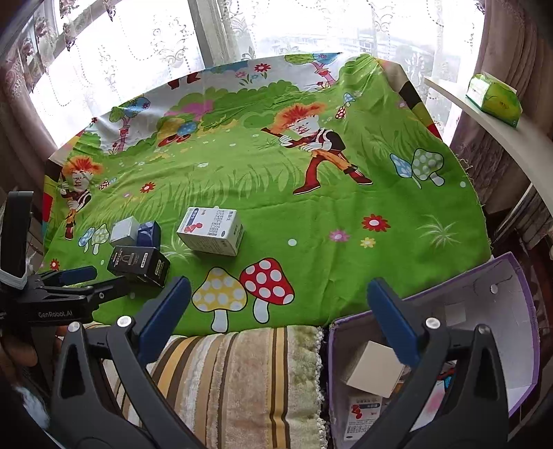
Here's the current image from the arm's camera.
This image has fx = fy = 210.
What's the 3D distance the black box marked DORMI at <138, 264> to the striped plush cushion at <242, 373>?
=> It comes to 17.3 centimeters.
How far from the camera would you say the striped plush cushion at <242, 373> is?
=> Its depth is about 12.2 centimeters.
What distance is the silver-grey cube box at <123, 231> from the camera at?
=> It's 25.2 centimeters away.
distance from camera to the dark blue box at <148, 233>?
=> It's roughly 25.6 centimeters from the lens.
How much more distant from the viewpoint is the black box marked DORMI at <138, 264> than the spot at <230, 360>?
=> by 7.4 centimeters
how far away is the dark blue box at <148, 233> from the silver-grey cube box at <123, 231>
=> 4.7 centimeters or so.
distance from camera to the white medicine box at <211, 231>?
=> Maybe 22.2 centimeters.
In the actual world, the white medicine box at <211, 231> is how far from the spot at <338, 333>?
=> I'd say 16.8 centimeters.
